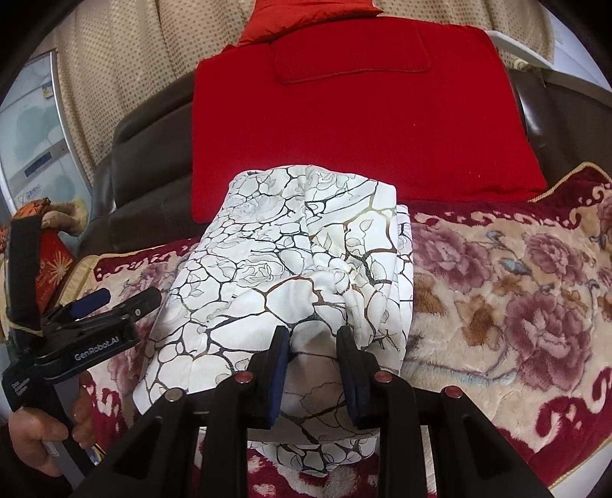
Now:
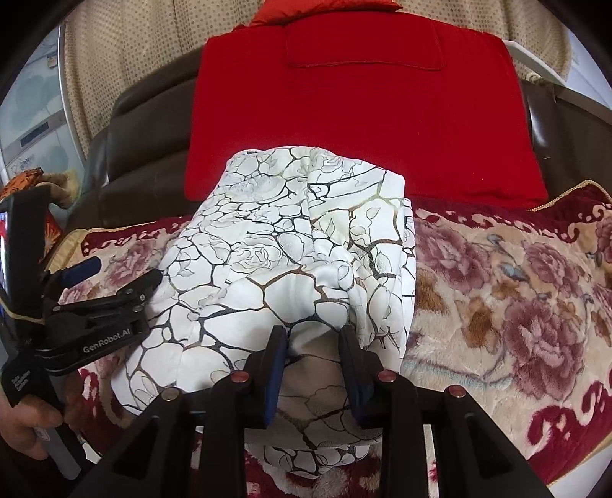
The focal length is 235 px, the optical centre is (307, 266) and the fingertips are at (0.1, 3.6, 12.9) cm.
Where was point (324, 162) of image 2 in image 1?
[319, 179]
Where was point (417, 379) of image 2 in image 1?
[418, 379]
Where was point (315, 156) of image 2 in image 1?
[310, 174]
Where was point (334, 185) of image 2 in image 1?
[330, 201]
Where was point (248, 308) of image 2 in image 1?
[249, 314]
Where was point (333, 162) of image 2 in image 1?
[328, 178]
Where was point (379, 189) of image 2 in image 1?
[372, 201]
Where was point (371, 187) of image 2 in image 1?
[364, 199]
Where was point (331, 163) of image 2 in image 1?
[326, 180]
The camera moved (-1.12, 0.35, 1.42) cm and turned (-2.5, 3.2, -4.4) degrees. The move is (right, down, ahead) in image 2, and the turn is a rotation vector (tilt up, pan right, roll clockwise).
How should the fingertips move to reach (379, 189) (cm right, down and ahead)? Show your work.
Match in image 1: (372, 201)
Lens distortion: too large to triangulate
Estimated depth ≈ 18.9 cm
Right of the camera ≈ 6.2 cm
Down from the camera ≈ -6.6 cm
From the fingertips = (right, down, depth) − fingertips = (6.2, -6.6, 18.9) − (0.1, 3.6, 12.9) = (6.1, -10.2, 6.0) cm
Between the fingers? no
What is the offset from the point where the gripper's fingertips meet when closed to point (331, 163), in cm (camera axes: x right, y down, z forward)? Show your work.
Match in image 1: (326, 180)
Lens distortion: too large to triangulate
Estimated depth ≈ 21.5 cm
Right of the camera ≈ 2.4 cm
Down from the camera ≈ -10.1 cm
From the fingertips = (right, down, depth) − fingertips = (2.4, -10.1, 21.5) − (0.1, 3.6, 12.9) = (2.3, -13.7, 8.6) cm
Between the fingers? no
